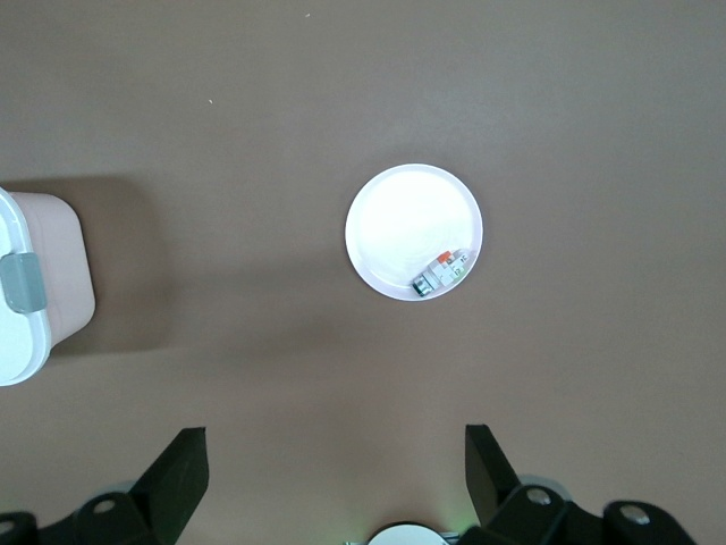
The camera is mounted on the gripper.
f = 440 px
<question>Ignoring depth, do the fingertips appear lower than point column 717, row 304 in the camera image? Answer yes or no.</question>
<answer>yes</answer>
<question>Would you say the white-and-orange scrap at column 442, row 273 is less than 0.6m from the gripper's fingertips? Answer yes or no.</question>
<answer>yes</answer>
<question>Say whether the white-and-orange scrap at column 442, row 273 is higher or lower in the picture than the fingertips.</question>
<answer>higher</answer>
